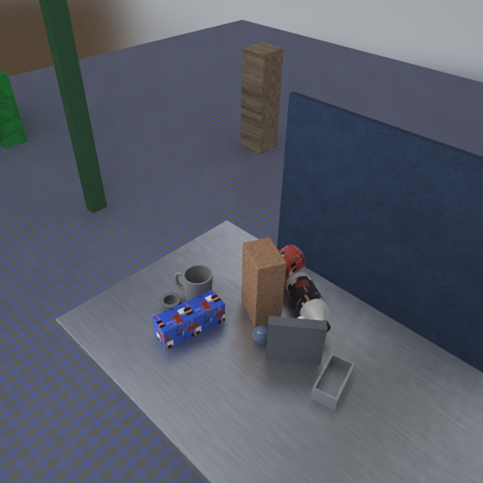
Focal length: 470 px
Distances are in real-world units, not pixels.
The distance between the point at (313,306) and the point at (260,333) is 136 millimeters.
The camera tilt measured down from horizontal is 38 degrees.
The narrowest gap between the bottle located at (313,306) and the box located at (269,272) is 40 millimeters.
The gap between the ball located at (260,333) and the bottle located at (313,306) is 85 millimeters.
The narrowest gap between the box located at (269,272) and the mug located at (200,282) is 70 millimeters.
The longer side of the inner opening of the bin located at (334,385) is 93 millimeters.
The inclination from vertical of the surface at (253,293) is 0 degrees.
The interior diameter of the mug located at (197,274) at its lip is 62 millimeters.
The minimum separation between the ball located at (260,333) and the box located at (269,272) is 20 millimeters.
